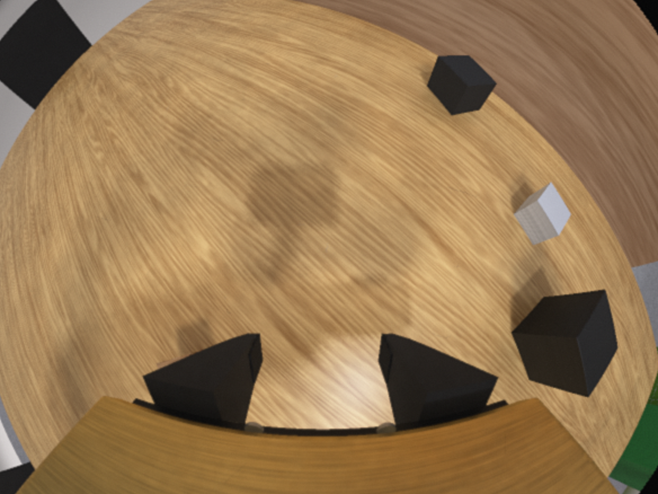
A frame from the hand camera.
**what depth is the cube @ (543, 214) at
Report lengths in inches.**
Approximately 5.9 in.

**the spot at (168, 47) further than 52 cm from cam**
Nope

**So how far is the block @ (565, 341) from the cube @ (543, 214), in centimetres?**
About 10.1 cm, straight-line.

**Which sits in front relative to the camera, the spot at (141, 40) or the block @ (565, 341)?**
It looks like the block @ (565, 341) is nearer.

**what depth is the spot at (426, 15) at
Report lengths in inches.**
About 14.8 in from the camera.

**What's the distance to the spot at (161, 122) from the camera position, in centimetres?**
That's 21.2 cm.

